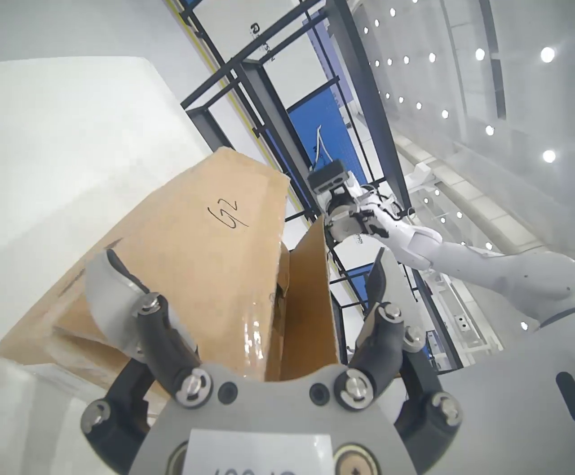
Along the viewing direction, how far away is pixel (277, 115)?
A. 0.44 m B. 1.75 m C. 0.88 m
C
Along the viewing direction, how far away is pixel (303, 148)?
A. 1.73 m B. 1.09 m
B
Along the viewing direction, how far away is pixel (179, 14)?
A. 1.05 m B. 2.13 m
B
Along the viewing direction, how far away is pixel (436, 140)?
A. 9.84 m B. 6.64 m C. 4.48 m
C
